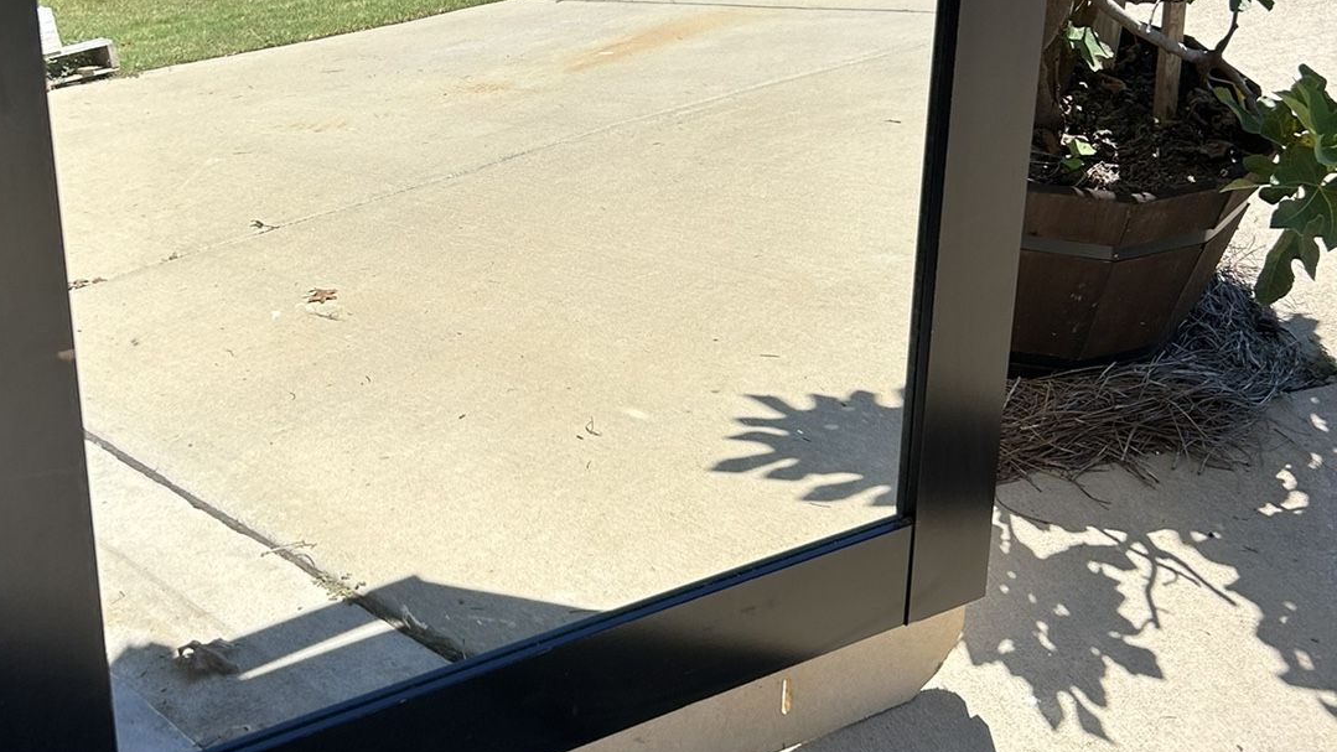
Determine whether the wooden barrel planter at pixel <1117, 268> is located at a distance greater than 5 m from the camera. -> no
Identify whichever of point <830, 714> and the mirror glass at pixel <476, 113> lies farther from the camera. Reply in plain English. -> Of point <830, 714> and the mirror glass at pixel <476, 113>, the more remote from the camera is point <830, 714>.
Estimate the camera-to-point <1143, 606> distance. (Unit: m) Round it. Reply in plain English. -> In this image, the depth of point <1143, 606> is roughly 2.0 m.
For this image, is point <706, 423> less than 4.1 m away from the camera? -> yes
